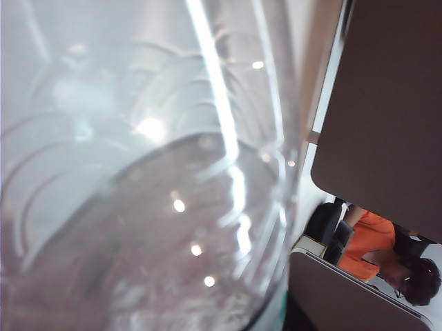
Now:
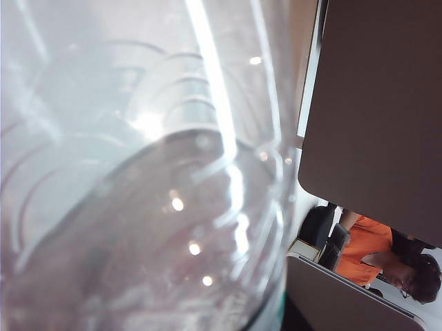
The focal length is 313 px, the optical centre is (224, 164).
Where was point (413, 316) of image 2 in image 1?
[420, 316]
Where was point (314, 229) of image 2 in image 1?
[321, 224]
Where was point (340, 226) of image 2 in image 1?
[344, 223]
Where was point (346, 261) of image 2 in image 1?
[348, 257]
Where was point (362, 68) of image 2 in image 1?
[387, 63]
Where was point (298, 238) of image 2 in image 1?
[304, 234]
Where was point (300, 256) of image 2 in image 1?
[306, 251]
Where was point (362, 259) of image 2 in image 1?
[362, 256]
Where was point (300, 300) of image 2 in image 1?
[305, 295]
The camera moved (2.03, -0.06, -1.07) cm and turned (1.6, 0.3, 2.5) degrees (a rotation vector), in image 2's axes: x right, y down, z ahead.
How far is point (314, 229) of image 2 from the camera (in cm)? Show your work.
In image 1: (321, 224)
Lens distortion: small
Without the rotation = (321, 224) rotated by (-1.6, -0.3, -2.5) degrees = (322, 229)
Parallax in x = 322 − 314 = 8 px, too small to triangulate
Depth ≈ 90.3 cm
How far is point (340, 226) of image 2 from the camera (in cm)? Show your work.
In image 1: (344, 223)
Lens distortion: small
Without the rotation = (344, 223) rotated by (-1.6, -0.3, -2.5) degrees = (345, 227)
Parallax in x = 345 − 340 = 5 px, too small to triangulate
Depth ≈ 130.2 cm
